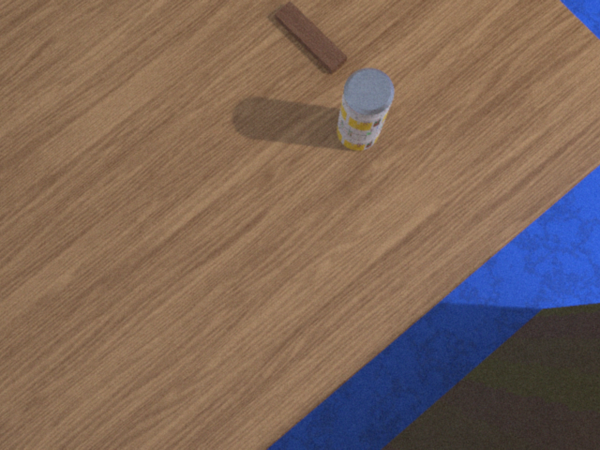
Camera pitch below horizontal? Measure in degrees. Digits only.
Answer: 80
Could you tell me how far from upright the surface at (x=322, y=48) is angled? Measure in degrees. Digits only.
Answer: 90
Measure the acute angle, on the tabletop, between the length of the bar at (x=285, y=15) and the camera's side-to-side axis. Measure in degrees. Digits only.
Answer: 47
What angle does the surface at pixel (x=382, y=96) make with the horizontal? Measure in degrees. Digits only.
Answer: 1
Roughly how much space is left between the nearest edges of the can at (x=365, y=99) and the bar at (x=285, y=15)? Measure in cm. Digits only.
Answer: 5.7
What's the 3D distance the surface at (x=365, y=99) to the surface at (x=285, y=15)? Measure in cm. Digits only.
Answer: 22.3
